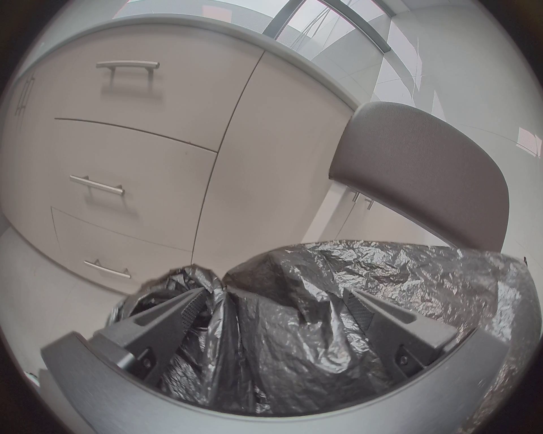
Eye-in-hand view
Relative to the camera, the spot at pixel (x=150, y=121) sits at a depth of 18 cm.
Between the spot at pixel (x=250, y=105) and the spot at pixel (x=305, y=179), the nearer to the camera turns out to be the spot at pixel (x=250, y=105).
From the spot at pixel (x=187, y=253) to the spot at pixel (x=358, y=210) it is 48 cm.
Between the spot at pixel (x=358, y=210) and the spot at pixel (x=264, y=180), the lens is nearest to the spot at pixel (x=264, y=180).
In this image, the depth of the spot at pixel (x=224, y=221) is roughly 30 cm.
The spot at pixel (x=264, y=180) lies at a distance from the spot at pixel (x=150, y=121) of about 24 cm.
